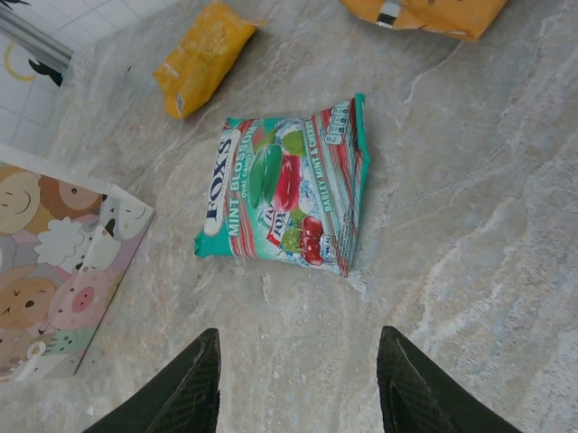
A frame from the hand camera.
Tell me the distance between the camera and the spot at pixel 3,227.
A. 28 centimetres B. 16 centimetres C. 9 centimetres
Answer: A
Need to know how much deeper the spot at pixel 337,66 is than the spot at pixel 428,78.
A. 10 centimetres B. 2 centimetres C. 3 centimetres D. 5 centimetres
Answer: D
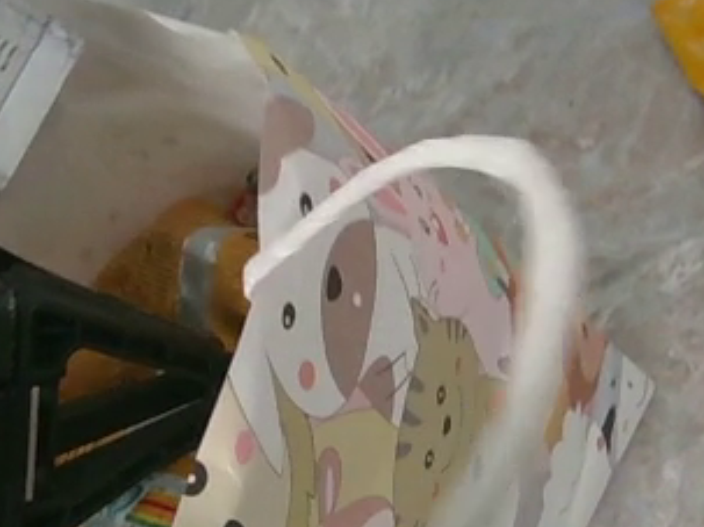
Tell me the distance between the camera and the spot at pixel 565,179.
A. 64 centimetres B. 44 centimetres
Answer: B
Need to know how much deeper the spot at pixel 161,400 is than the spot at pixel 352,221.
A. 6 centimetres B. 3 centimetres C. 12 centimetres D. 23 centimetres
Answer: A
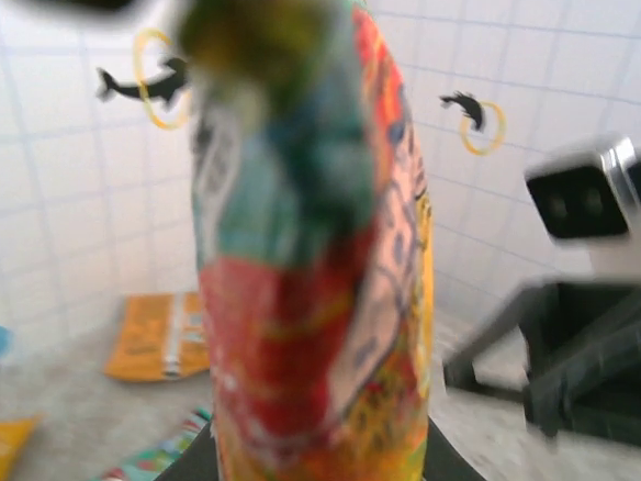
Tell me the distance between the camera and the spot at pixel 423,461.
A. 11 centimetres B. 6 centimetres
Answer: B
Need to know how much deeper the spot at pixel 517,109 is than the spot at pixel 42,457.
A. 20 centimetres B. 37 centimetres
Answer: A
